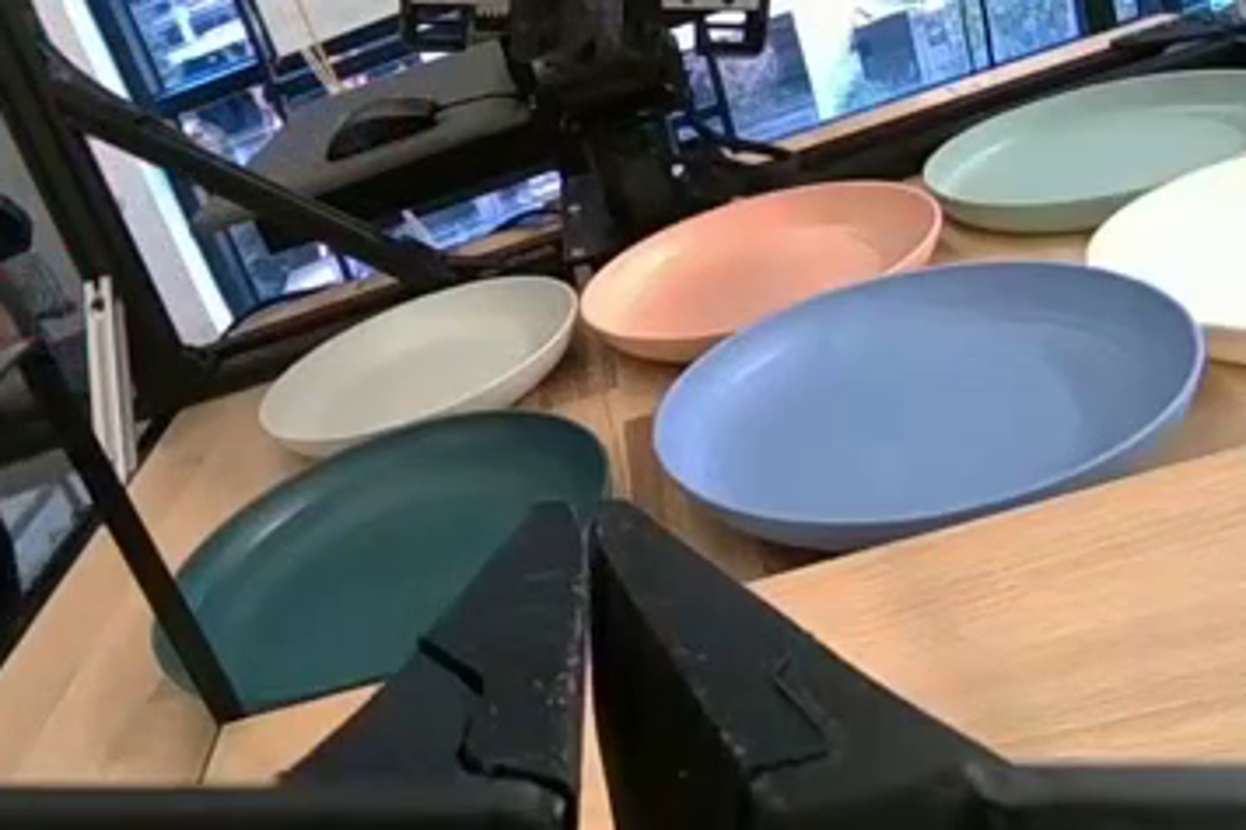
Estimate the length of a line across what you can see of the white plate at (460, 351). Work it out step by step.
Physical span: about 19.3 cm
Edges: (264, 406), (575, 320)
Apparent span = sqrt((575 - 264)^2 + (406 - 320)^2) = 323 px
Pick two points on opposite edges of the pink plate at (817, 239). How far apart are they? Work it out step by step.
Physical span: about 19.6 cm
Edges: (595, 329), (925, 193)
Apparent span = sqrt((925 - 595)^2 + (329 - 193)^2) = 357 px
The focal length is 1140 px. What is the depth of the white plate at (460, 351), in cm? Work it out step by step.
Distance from the camera = focal length * physical span / apparent span = 1140 * 19.3 / 323 = 68.1 cm
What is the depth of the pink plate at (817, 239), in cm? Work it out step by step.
Distance from the camera = focal length * physical span / apparent span = 1140 * 19.6 / 357 = 62.6 cm
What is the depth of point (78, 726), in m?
0.471
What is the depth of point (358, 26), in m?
3.251
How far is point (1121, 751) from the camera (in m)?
0.238
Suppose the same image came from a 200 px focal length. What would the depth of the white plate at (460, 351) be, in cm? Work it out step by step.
Distance from the camera = focal length * physical span / apparent span = 200 * 19.3 / 323 = 12.0 cm
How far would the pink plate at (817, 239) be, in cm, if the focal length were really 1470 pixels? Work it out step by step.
Distance from the camera = focal length * physical span / apparent span = 1470 * 19.6 / 357 = 80.7 cm
